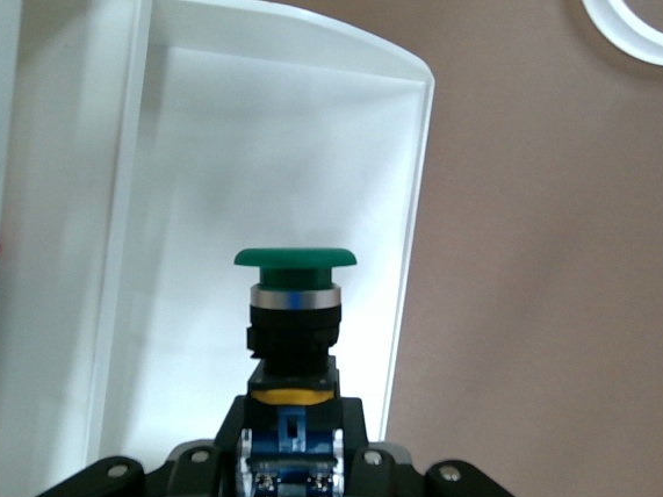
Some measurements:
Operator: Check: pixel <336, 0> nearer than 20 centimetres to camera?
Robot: nope
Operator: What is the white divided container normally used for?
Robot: Holding or sorting items
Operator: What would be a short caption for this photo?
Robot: Green push button held in a gripper
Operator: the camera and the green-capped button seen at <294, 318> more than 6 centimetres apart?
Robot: yep
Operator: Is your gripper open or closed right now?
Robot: Closed on an object
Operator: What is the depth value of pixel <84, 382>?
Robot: roughly 21.3 centimetres
